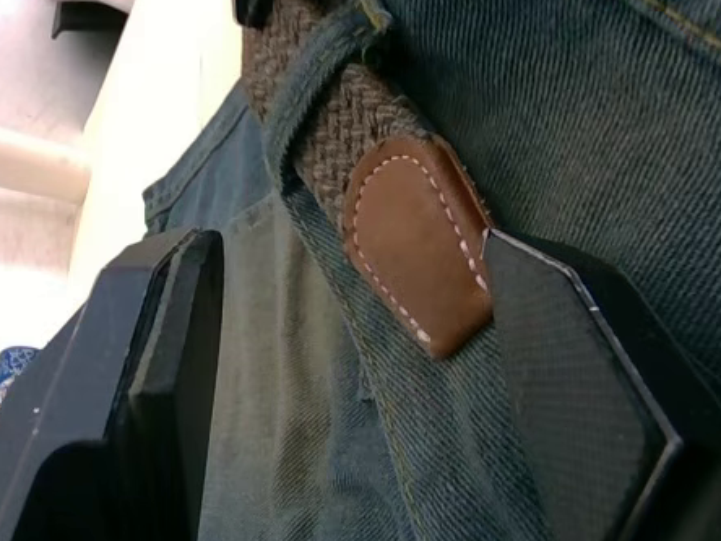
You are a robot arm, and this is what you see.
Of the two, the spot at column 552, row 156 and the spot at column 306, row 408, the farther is the spot at column 306, row 408.
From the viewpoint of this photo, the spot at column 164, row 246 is 3.1 in away.
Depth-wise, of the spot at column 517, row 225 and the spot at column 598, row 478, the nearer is the spot at column 598, row 478.
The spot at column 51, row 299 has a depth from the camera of 24.9 in.
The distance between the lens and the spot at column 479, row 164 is 4.7 in.
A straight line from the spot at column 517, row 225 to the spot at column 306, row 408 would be 3.2 in long.
